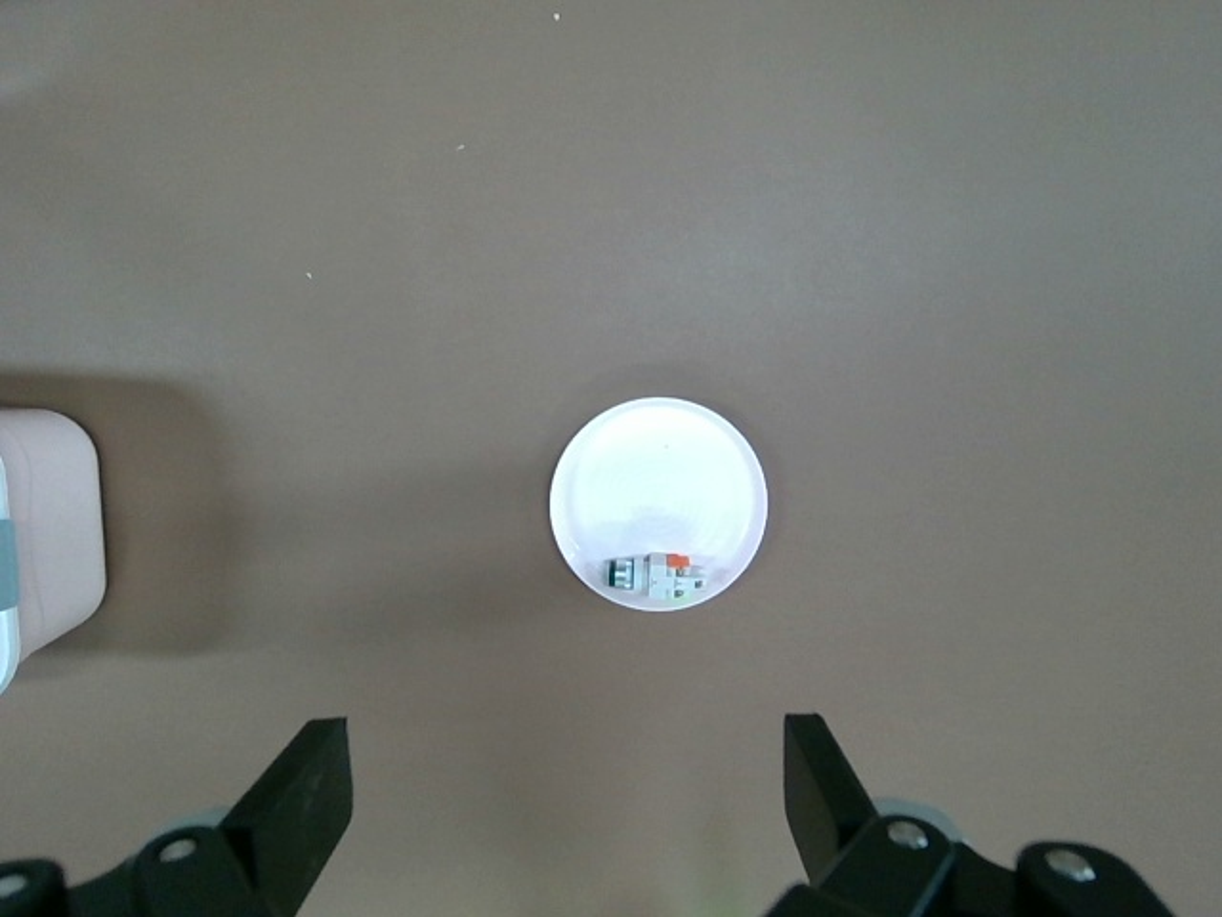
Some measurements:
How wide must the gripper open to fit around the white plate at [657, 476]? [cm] around 19 cm
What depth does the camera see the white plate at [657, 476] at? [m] around 0.64 m
